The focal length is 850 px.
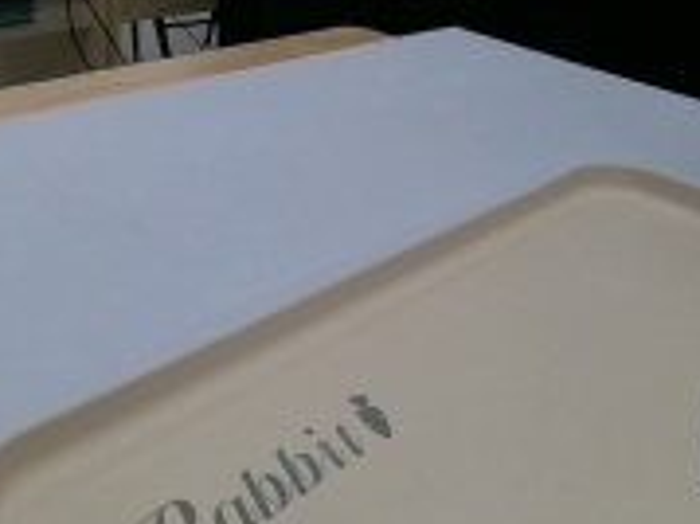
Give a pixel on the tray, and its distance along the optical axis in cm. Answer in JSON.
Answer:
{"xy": [498, 459], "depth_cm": 25.2}

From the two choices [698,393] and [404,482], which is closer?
[404,482]

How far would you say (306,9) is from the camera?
4.204 ft

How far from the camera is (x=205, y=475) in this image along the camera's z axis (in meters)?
0.224

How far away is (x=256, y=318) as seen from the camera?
276 millimetres

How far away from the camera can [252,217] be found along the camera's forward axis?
14.48 inches

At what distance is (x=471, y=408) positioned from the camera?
10.67 inches

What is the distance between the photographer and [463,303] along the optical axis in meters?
0.328

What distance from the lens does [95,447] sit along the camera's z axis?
224 mm

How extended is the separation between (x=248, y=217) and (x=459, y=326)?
0.355 feet

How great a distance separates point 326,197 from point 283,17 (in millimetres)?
1003

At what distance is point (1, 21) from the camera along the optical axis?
1405 mm

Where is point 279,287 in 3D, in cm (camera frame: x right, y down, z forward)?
(-2.8, 1.0, 32.1)

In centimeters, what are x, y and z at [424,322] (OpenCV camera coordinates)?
(2.5, 2.2, 31.0)

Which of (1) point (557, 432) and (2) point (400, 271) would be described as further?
(2) point (400, 271)

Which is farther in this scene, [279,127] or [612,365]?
[279,127]

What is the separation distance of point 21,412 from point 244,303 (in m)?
0.096

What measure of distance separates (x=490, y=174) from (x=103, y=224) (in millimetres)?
207
